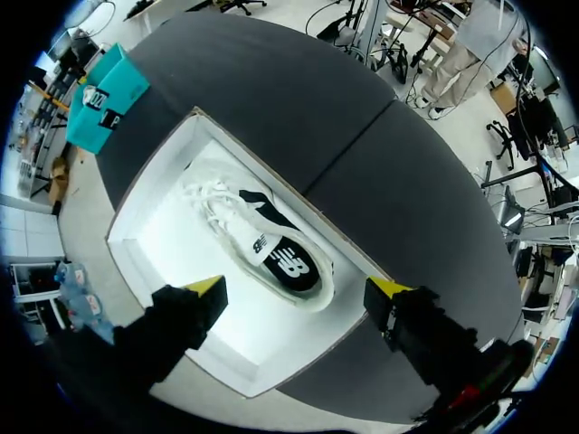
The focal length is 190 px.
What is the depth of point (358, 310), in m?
0.217
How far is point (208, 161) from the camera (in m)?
0.274
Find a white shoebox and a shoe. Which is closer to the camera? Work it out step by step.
White shoebox: at (262, 341), depth ≈ 28.9 cm
Shoe: at (266, 244), depth ≈ 22.4 cm
Comparison: 22.4 < 28.9
Answer: shoe
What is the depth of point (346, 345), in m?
0.292
